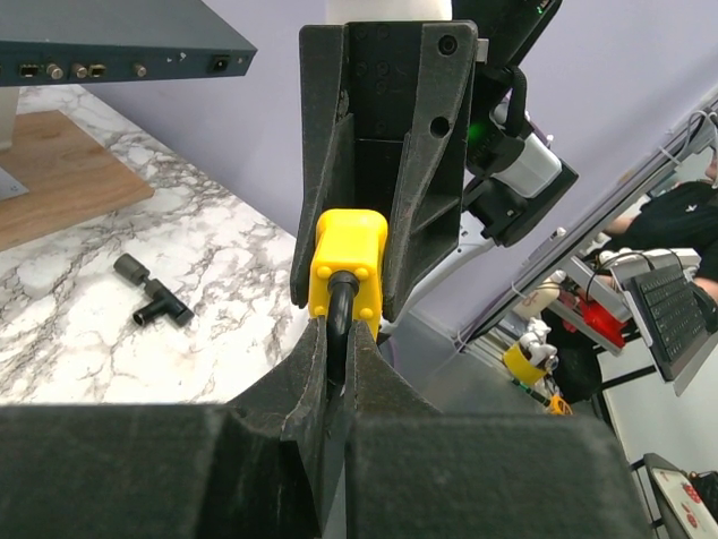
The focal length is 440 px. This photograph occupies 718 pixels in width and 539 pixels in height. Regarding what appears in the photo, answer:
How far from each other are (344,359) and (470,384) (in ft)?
2.770

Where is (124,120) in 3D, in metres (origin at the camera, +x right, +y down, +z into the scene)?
(-0.459, -0.291, 0.864)

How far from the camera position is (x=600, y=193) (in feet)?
2.491

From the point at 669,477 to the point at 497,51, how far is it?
2.164 metres

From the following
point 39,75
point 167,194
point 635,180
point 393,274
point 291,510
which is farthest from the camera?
point 167,194

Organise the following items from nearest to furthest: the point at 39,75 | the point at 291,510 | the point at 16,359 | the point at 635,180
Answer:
the point at 291,510 → the point at 39,75 → the point at 16,359 → the point at 635,180

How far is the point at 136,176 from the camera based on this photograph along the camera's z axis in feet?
2.486

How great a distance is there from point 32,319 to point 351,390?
1.888 ft

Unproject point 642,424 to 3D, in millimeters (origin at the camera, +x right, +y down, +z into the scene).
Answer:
(1591, 867, 2443)

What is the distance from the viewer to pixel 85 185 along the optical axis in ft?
2.239

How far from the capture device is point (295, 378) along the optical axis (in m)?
0.094

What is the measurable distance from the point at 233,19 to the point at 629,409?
9.368 ft

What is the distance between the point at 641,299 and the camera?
0.602 meters

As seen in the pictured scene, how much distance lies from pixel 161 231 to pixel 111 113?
316mm

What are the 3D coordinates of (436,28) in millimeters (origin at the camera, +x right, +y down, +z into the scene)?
(31, -97, 179)

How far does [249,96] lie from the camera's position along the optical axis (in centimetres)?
82.8

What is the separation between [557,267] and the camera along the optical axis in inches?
32.07

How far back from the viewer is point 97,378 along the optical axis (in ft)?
1.680

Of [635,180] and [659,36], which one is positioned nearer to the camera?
[659,36]

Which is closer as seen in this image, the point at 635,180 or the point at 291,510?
the point at 291,510

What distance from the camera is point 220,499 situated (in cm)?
3.2

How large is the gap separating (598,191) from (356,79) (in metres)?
0.692

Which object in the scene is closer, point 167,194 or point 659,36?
point 659,36
